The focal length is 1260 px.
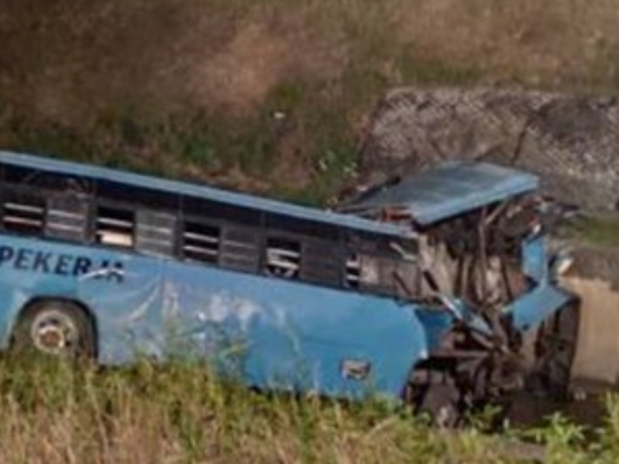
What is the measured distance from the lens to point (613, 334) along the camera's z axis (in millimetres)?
14543

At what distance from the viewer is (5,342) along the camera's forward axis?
417 inches

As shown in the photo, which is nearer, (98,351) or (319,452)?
(319,452)

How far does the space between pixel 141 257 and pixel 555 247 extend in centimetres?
533

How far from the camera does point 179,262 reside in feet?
36.0

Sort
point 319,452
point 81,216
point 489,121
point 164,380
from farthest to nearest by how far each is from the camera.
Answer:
point 489,121, point 81,216, point 164,380, point 319,452

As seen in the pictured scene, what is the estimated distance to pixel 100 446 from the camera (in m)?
4.28

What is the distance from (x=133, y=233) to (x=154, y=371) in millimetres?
4995

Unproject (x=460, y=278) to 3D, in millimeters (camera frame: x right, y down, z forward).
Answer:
(1456, 446, 12419)

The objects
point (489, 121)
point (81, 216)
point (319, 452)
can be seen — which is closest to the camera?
point (319, 452)

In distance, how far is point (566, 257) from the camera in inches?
555

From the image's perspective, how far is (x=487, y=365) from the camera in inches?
481

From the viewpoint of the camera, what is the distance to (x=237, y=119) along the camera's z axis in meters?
17.5

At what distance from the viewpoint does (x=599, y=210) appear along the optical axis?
15.7m

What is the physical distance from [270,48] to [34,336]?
8.46 m

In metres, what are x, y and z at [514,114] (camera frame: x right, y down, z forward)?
(2.66, -1.53, 16.64)

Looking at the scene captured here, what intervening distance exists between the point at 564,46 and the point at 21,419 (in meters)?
14.0

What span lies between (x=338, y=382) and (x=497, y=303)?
6.82 ft

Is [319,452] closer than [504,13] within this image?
Yes

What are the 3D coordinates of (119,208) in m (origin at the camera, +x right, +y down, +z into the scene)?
(-1.67, -0.21, 10.92)

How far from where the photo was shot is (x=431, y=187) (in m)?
12.8

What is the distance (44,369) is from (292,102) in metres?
11.6
